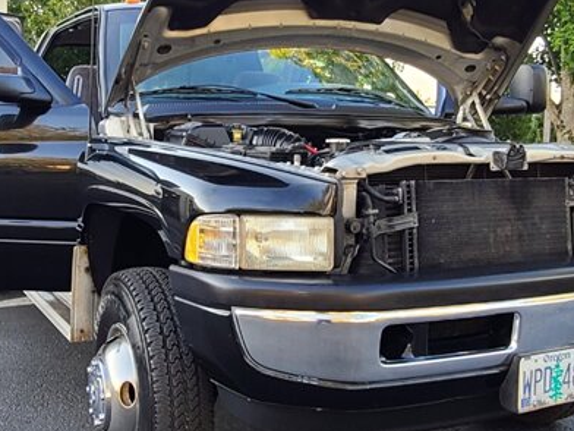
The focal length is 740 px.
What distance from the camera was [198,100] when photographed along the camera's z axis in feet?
10.9

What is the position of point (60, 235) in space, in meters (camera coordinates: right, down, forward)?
(-1.04, 0.09, 3.36)

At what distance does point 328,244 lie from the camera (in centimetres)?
205

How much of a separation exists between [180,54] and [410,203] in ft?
5.11

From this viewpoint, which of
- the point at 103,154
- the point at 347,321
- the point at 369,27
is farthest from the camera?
the point at 369,27

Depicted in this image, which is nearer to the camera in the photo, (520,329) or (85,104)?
(520,329)

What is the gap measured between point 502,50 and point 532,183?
4.91 feet

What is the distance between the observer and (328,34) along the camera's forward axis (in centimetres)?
371

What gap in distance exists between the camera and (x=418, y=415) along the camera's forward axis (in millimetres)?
2207

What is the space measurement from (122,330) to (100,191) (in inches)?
22.9

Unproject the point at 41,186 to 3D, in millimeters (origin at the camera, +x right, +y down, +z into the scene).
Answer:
(-1126, -131, 3324)

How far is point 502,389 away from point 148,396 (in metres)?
1.07

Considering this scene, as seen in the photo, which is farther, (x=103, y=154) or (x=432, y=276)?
(x=103, y=154)

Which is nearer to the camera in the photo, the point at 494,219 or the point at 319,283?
the point at 319,283

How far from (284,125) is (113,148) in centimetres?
81

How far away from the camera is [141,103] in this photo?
3.16m

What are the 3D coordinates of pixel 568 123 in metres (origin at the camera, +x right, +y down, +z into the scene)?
(6.21, -2.04, 16.44)

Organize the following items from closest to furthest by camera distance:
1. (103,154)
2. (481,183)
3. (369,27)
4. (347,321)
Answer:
1. (347,321)
2. (481,183)
3. (103,154)
4. (369,27)

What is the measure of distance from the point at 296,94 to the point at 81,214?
3.86ft

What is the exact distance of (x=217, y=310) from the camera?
2.03m

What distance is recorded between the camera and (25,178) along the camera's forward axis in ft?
10.9

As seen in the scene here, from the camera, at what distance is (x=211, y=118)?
3216 mm

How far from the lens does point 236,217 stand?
81.4 inches
